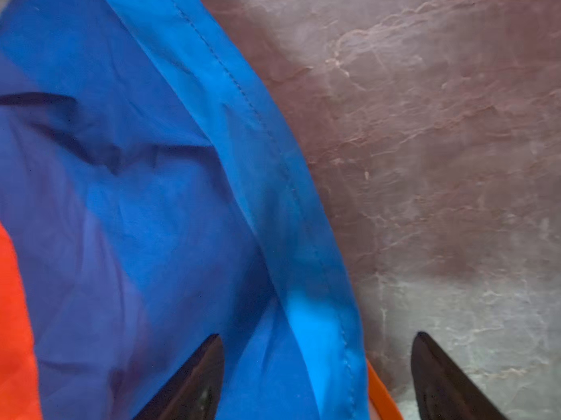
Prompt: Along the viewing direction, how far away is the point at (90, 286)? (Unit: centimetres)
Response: 14.2 cm

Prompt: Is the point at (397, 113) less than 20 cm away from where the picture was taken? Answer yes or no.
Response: yes

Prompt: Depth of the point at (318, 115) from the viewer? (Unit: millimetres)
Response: 148 mm

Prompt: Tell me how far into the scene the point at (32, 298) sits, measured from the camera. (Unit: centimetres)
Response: 14.7 cm

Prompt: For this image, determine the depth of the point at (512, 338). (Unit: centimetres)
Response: 12.4 cm

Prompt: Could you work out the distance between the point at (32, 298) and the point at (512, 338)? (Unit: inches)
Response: 9.3 in

